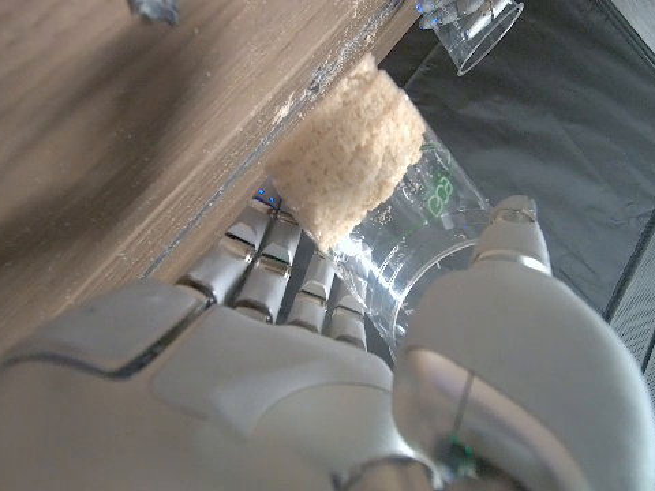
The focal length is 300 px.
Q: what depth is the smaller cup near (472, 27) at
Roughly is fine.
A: 39cm
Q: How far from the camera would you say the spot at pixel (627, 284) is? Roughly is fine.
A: 78cm
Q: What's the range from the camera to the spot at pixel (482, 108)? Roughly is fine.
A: 73cm
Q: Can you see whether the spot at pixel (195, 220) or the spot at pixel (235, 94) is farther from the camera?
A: The spot at pixel (195, 220)
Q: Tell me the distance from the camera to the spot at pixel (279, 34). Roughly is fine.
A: 19cm
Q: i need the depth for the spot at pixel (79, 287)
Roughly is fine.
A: 19cm
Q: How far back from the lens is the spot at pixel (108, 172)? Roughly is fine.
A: 14cm
